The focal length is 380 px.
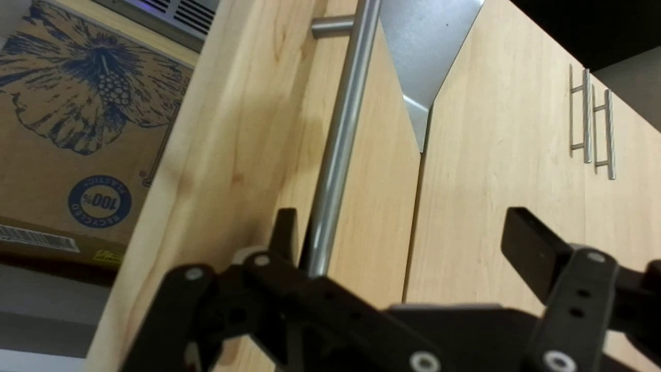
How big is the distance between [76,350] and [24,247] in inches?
4.23

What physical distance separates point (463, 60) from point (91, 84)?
1.650 ft

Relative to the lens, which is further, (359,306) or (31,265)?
(31,265)

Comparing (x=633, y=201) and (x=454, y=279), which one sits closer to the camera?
(x=454, y=279)

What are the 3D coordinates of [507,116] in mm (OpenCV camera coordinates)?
(290, -116, 627)

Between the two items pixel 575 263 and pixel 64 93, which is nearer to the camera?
pixel 575 263

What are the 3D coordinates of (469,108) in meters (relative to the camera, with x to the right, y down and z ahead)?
(0.209, -0.119, 0.578)

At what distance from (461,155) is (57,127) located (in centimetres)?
47.6

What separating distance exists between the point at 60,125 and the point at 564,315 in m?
0.37

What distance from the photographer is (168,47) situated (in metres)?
0.37

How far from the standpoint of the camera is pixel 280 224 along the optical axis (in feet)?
0.46

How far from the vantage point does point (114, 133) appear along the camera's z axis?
33.5 cm

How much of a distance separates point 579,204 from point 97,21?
0.78 metres

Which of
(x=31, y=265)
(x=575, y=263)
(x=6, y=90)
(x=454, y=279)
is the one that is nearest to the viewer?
(x=575, y=263)

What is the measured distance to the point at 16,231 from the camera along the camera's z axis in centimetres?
31.0

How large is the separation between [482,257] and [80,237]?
0.48m

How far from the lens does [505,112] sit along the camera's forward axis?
2.052ft

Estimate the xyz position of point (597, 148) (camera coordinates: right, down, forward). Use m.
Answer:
(0.533, -0.077, 0.764)

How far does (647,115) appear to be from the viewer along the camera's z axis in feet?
3.50

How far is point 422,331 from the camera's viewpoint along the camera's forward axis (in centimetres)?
8.9

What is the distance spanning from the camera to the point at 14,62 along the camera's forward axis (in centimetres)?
31.4

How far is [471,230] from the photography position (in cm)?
53.2

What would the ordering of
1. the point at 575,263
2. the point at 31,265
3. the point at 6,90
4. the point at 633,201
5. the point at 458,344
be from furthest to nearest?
1. the point at 633,201
2. the point at 31,265
3. the point at 6,90
4. the point at 575,263
5. the point at 458,344
